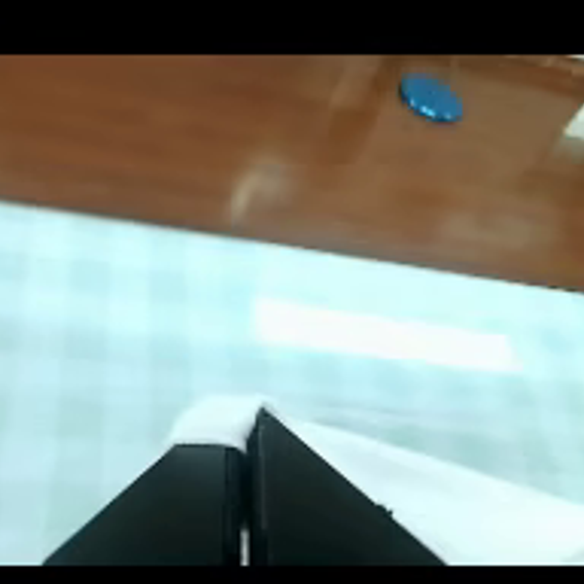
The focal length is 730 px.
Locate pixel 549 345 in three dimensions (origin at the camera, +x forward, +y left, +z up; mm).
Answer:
(865, -299, -62)

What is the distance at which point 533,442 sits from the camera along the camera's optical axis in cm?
76.3

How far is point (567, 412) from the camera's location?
2.642ft

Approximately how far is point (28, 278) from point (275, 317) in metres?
0.24

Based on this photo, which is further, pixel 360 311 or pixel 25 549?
pixel 360 311

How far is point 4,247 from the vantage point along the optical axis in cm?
67.8

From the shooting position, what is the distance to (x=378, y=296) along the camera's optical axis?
816 mm

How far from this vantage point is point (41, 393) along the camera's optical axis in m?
0.60

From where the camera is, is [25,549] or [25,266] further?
[25,266]

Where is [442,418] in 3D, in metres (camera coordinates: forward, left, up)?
(0.741, -0.152, -0.128)

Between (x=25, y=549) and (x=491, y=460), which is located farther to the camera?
(x=491, y=460)

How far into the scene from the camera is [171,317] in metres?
0.70

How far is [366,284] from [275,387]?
0.627 ft

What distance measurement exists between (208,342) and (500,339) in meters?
0.35

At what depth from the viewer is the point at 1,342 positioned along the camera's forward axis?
62.0 cm

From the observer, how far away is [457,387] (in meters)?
0.77

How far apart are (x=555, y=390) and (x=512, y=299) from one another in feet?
0.41

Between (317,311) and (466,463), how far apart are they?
213 mm

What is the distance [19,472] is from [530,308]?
24.19 inches

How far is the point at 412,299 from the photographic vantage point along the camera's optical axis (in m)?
0.83

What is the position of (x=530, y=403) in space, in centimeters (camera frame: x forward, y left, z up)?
(79.6, -25.7, -12.0)
